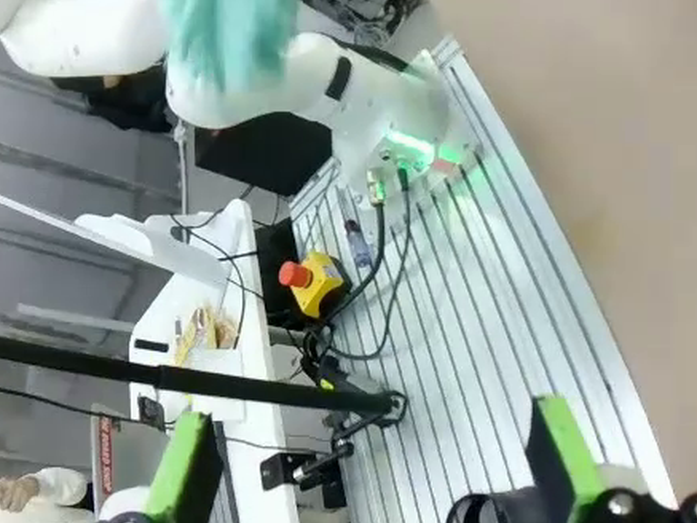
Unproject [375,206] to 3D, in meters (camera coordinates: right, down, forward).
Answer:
(0.038, -0.078, 0.811)

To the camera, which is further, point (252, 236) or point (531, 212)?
point (252, 236)

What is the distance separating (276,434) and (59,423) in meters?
2.02

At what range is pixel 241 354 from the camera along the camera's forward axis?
2.984ft

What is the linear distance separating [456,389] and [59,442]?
223.8 cm

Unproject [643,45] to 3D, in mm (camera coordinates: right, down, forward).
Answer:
(258, -188, 432)

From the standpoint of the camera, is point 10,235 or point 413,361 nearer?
point 413,361

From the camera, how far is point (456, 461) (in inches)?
26.22

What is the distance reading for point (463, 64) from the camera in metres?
0.83

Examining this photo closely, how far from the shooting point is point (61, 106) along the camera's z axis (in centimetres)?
319.4

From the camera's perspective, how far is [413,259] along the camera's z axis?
2.638 feet

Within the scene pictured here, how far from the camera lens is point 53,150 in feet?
10.06

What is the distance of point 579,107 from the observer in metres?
0.48

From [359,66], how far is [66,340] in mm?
2494

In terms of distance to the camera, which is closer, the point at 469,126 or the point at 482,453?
the point at 482,453

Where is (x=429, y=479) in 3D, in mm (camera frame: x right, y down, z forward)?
(104, 276, 690)

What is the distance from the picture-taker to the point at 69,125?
3195mm

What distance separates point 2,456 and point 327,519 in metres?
2.03

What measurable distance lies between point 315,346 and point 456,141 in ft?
1.29

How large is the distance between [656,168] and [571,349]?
249 mm

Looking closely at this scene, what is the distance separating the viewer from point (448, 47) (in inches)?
33.89

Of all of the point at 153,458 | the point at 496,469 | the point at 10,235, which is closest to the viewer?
the point at 496,469

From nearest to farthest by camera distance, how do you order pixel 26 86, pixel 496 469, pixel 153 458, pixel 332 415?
pixel 496 469 < pixel 332 415 < pixel 153 458 < pixel 26 86
